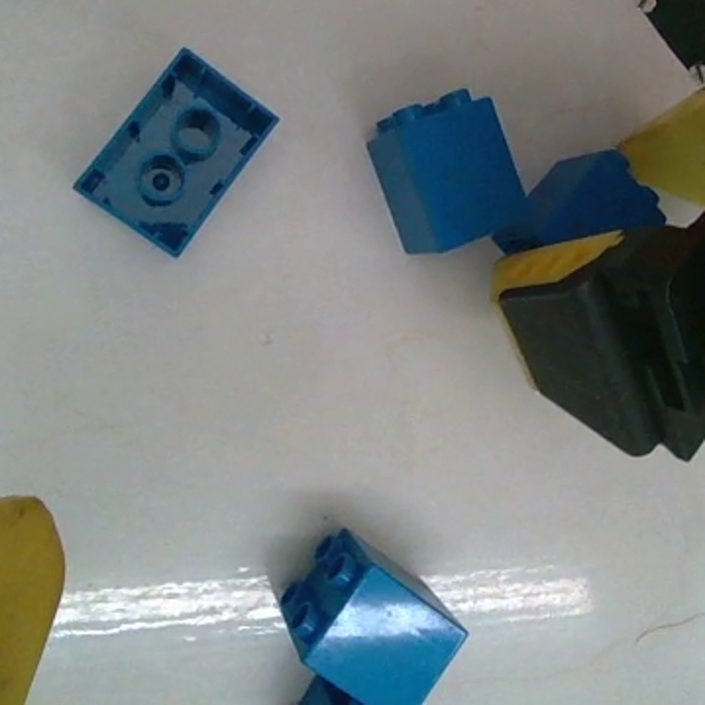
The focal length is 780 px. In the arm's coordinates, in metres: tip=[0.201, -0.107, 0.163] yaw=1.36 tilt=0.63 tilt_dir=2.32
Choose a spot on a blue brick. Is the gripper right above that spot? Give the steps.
Blue brick: at (374, 625)
Spot straight below the gripper: (252, 390)
Gap right in the picture ≈ 0.029 m
Gap up in the picture ≈ -0.062 m
Picture right, in the arm's axes = (cos(yaw), sin(yaw)) = (cos(1.36), sin(1.36)) = (0.209, 0.978)
Picture up, in the arm's axes = (-sin(yaw), cos(yaw)) = (-0.978, 0.209)
Move = gap right * picture right + gap up * picture up = 0.029 * (0.209, 0.978) + (-0.062) * (-0.978, 0.209) = (0.067, 0.015) m
New position = tip + move = (0.201, -0.107) + (0.067, 0.015) = (0.268, -0.092) m
Length of the move = sqrt(0.067^2 + 0.015^2) = 0.069 m
Lined up (within 0.02 m)? 0.069 >= 0.02, so no
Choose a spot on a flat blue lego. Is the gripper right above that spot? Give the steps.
Flat blue lego: at (177, 154)
Spot straight below the gripper: (252, 390)
Gap right in the picture ≈ -0.022 m
Gap up in the picture ≈ 0.066 m
Picture right, in the arm's axes = (cos(yaw), sin(yaw)) = (cos(1.36), sin(1.36)) = (0.209, 0.978)
Picture up, in the arm's axes = (-sin(yaw), cos(yaw)) = (-0.978, 0.209)
Move = gap right * picture right + gap up * picture up = -0.022 * (0.209, 0.978) + 0.066 * (-0.978, 0.209) = (-0.069, -0.008) m
New position = tip + move = (0.201, -0.107) + (-0.069, -0.008) = (0.132, -0.115) m
Length of the move = sqrt((-0.069)^2 + (-0.008)^2) = 0.069 m
Lined up (within 0.02 m)? 0.069 >= 0.02, so no
